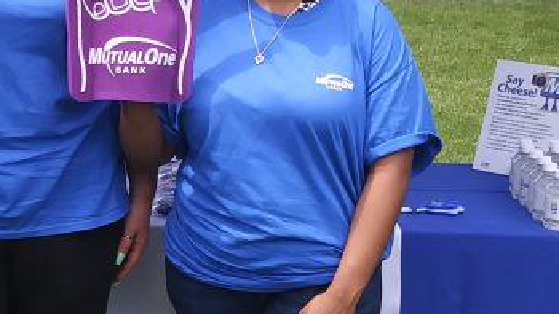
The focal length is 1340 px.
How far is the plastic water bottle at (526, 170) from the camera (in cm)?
337.5
